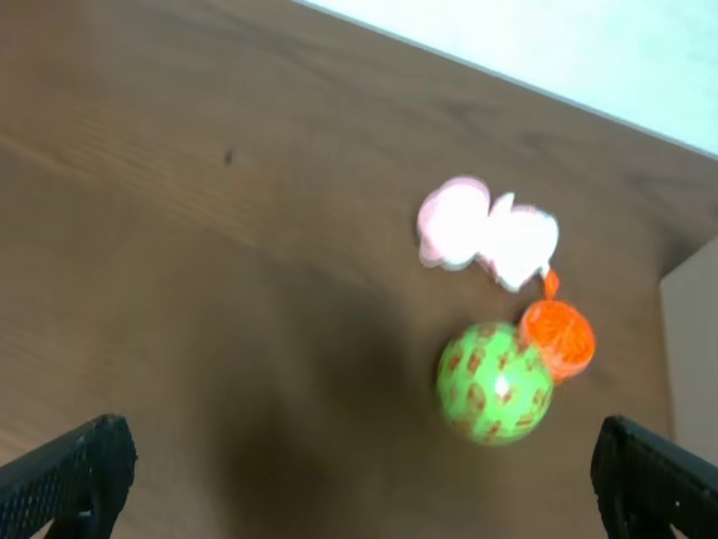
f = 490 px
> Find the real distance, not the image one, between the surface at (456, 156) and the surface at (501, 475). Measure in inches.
Roughly 11.1 in in a straight line.
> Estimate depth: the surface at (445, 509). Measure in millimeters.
The camera is 270 mm from the surface at (445, 509).
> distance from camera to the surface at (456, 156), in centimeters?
About 45.5 cm.
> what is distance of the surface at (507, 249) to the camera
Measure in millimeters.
That's 355 mm.
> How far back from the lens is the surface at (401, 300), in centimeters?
About 34.7 cm.
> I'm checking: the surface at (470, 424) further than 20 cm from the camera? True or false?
true
